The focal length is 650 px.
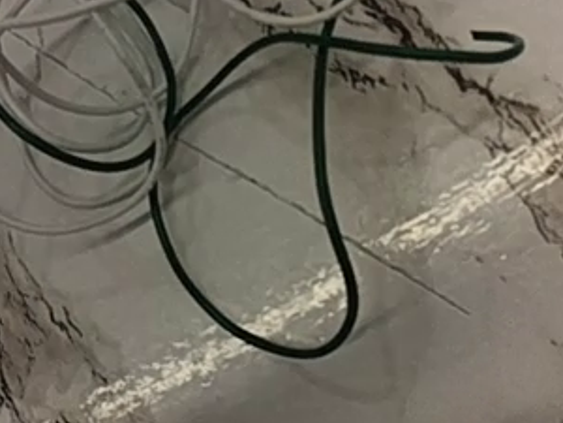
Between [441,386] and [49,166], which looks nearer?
[441,386]

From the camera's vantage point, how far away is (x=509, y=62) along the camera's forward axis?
0.127 m

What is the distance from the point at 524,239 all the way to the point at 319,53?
5.7 centimetres

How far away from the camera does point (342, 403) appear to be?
0.408 feet

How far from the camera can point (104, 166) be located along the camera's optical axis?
5.45 inches

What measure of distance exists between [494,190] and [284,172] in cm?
4.3

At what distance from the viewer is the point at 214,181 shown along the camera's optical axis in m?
0.135

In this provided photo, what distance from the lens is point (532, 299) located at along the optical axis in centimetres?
12.1

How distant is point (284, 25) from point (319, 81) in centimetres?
1.5

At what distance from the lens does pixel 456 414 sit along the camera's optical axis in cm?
12.0

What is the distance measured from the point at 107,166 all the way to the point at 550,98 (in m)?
0.096

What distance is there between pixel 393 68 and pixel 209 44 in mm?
41

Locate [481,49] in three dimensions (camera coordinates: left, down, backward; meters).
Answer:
(-0.042, -0.033, -0.128)

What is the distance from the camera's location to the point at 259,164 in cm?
13.3

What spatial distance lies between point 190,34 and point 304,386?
0.079 m

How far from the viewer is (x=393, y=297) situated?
0.125m

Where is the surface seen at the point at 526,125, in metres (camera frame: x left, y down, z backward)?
(-0.050, -0.017, -0.125)

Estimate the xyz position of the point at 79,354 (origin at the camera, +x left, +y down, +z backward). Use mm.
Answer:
(44, 31, -135)

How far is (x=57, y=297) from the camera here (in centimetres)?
13.7
